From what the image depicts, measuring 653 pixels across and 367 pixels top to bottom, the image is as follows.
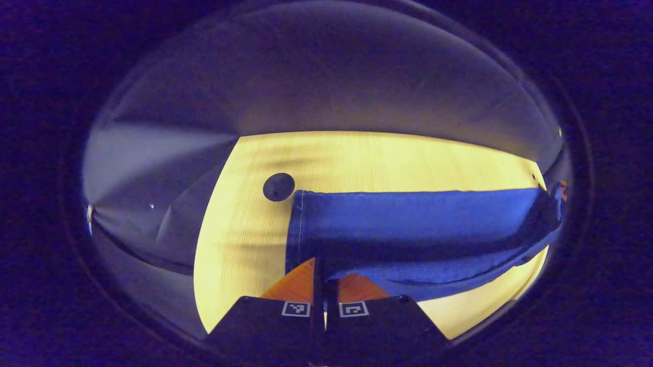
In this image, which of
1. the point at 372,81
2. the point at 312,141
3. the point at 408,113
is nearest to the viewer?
the point at 372,81

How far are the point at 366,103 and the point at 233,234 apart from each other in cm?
29.3

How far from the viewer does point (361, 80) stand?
5.85 inches

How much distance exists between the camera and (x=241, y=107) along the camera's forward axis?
0.200 metres

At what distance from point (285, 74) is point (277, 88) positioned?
32 mm

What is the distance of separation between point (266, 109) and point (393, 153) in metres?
0.226

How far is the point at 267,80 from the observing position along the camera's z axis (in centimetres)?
14.8

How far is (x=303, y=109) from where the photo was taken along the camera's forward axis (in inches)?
8.56

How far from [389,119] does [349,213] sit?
0.590 ft

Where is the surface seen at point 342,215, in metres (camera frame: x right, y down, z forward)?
(0.021, 0.043, 0.216)

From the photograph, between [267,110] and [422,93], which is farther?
[267,110]

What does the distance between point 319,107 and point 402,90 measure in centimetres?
12.0

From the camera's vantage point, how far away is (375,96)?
0.580ft

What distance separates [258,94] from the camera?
0.573 feet

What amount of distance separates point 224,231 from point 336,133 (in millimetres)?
274

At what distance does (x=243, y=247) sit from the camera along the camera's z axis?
0.666 ft

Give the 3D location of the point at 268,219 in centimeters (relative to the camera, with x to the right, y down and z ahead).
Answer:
(-8.5, 5.3, 22.3)

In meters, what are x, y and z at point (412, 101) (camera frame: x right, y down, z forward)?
(0.119, -0.136, 0.173)

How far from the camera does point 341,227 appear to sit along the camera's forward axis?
0.208m

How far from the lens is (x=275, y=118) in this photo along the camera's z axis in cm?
24.1

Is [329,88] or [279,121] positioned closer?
[329,88]

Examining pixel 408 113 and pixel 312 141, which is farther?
pixel 312 141

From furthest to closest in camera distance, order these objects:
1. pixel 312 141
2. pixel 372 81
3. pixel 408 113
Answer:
pixel 312 141 → pixel 408 113 → pixel 372 81
